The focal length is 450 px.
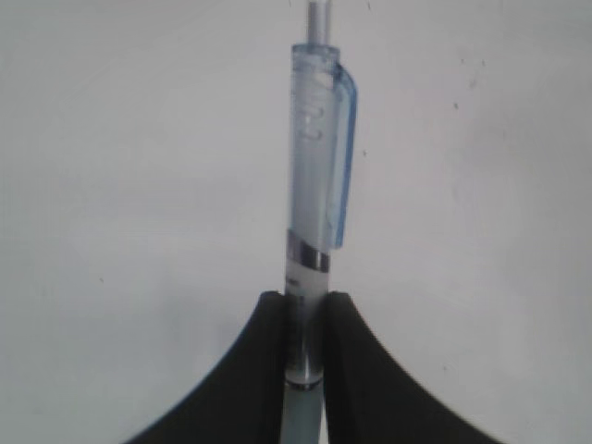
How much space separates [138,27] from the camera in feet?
0.782

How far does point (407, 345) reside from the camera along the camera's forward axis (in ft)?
0.856

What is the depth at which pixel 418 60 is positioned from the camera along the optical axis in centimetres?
26.6

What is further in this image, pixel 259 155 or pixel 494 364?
pixel 494 364

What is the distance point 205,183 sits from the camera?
244 mm

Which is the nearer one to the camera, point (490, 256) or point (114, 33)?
point (114, 33)

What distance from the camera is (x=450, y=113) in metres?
0.270

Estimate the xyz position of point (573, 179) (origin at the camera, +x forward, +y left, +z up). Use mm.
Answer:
(283, -171, 16)

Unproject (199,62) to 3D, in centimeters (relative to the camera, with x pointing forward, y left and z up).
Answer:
(24.4, 5.2, 7.7)

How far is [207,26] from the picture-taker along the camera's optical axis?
0.802 ft

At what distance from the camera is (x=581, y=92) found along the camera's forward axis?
28.5 cm

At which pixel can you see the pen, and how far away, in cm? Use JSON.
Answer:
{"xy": [314, 185], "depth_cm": 10.6}

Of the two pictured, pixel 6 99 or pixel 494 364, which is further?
pixel 494 364

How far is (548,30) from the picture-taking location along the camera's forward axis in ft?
0.924

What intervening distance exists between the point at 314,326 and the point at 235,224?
140mm

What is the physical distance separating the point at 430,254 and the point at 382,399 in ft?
0.668

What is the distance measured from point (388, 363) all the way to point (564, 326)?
248mm

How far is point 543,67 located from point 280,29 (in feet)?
0.534
